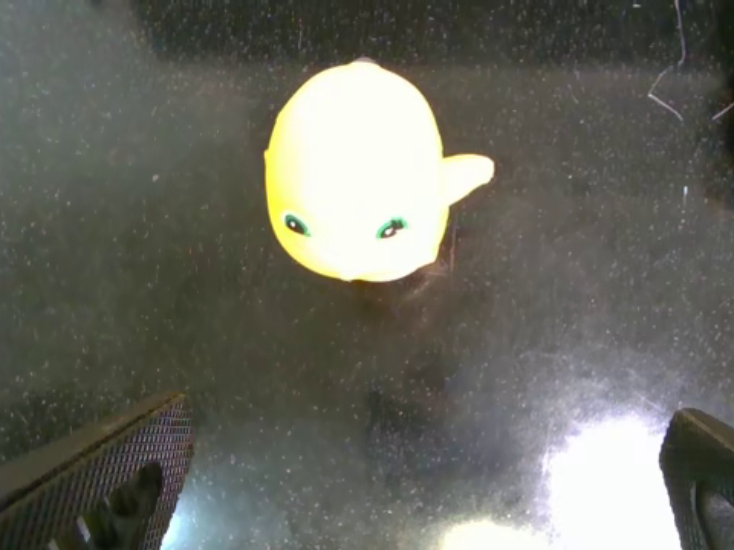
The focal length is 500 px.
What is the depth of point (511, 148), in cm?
28.4
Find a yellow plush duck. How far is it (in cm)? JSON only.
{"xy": [364, 185], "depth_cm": 14.2}
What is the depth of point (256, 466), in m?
0.256
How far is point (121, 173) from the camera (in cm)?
29.6
